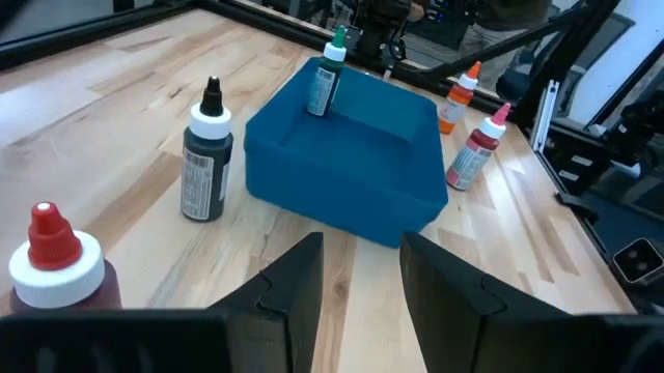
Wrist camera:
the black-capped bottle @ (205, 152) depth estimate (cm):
24
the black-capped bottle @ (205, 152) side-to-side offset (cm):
left 10
